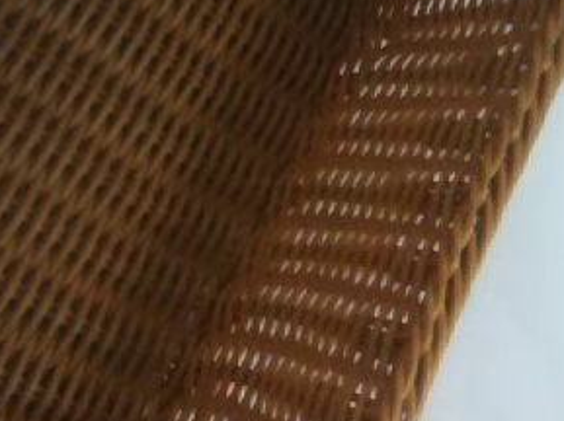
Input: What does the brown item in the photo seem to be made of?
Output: It seems to be made of woven wicker or a similar woven material.
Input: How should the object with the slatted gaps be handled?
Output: Grip it gently by the rim
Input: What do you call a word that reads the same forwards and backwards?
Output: A palindrome
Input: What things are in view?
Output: A brown woven basket and a pale background
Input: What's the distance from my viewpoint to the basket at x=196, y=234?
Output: 336 millimeters
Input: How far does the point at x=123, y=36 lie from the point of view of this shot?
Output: 324 millimeters
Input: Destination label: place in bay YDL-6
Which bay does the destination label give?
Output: The label gives bay YDL-6.
